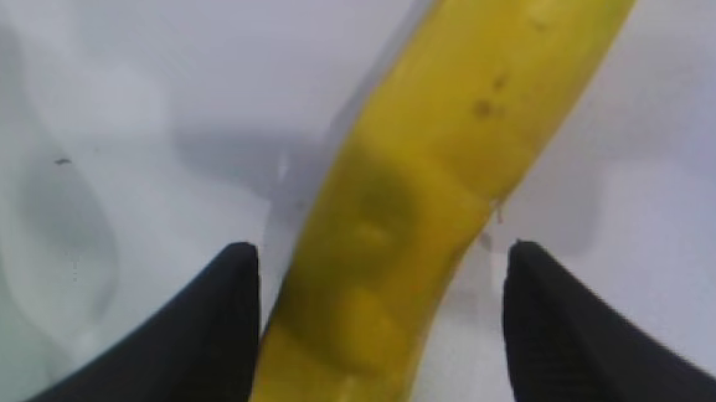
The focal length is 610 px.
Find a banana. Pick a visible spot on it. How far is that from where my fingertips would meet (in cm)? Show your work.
Where the fingertips would meet: pixel (382, 287), depth ≈ 12.0 cm
Banana: pixel (525, 19), depth ≈ 10.2 cm
Ahead = object depth - fingertip depth = 10.2 - 12.0 = -1.8 cm
Right of the fingertips ≈ 2.3 cm
Down from the fingertips ≈ -5.0 cm
Distance = √(ahead² + right² + down²) = √((-1.8)² + 2.3² + (-5.0)²) = 5.8 cm
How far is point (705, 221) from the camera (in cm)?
12.9
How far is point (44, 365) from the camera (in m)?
0.18
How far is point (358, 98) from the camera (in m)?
0.15
